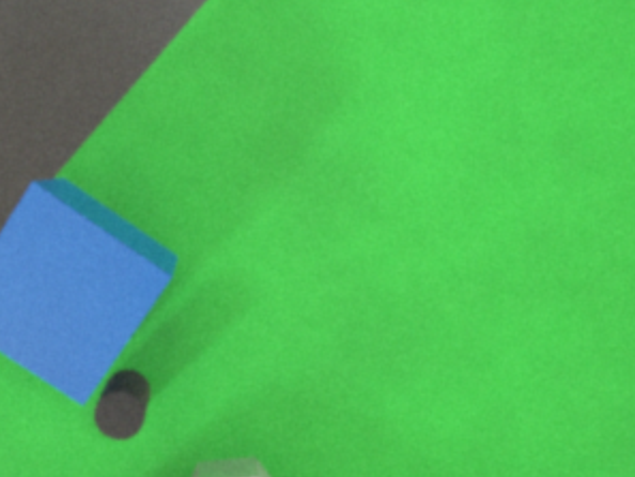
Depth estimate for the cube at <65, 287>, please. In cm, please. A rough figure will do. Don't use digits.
Twenty-two centimetres.
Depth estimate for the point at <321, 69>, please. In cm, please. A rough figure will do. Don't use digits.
Twenty-seven centimetres.
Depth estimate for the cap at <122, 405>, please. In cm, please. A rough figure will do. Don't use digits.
Twenty-four centimetres.
